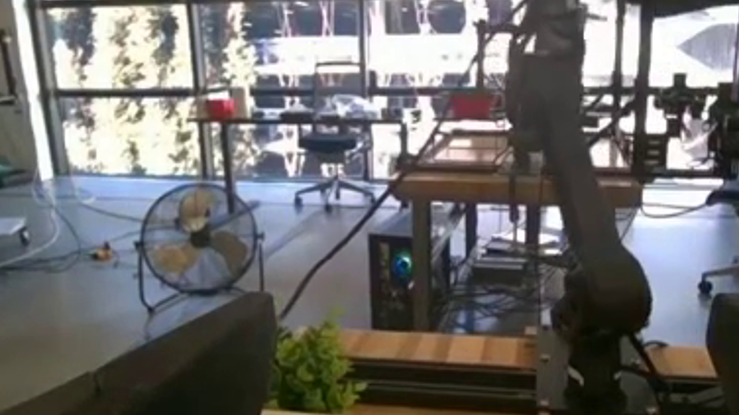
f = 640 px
Q: Does the fan located at (199,237) have a width larger than 20 centimetres?
Options: No | Yes
A: Yes
